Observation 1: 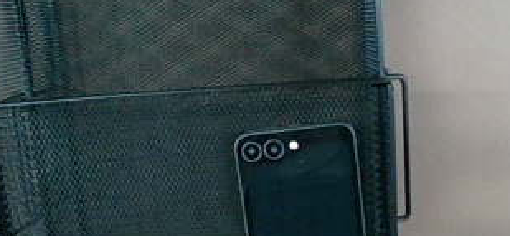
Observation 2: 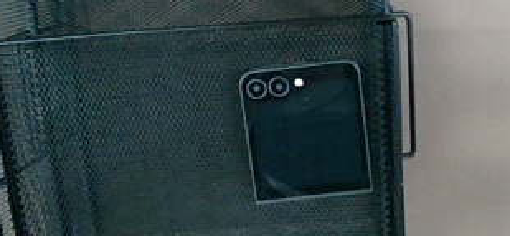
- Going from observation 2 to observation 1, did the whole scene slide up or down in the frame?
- down
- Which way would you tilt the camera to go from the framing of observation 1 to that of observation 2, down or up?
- down
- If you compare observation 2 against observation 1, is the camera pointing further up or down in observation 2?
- down
